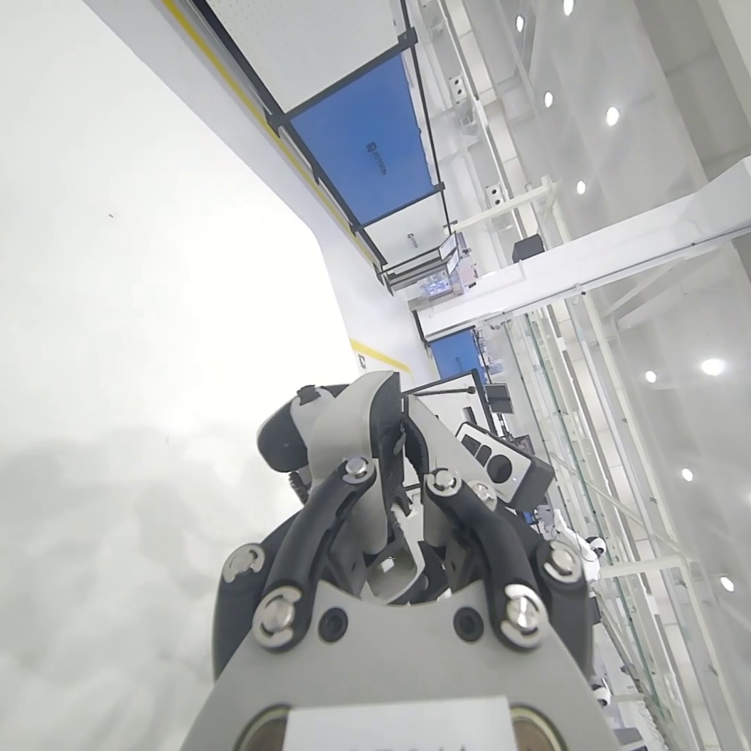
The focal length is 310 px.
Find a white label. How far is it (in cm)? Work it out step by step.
Pixel: (458, 723)
Opposite edges: (287, 723), (510, 723)
Apparent size = 510 - 287 = 223 px
Actual size: about 3.3 cm
Distance = focal length * actual size / apparent size = 310 * 3.3 / 223 = 4.6 cm
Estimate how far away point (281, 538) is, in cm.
8.0
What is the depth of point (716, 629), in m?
3.544
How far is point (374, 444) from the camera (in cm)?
10.5
